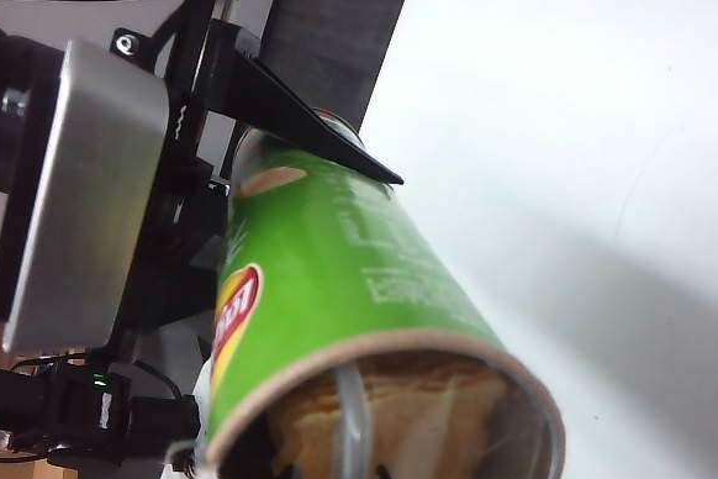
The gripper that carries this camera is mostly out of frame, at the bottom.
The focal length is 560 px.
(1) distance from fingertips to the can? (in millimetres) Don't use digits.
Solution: forty millimetres
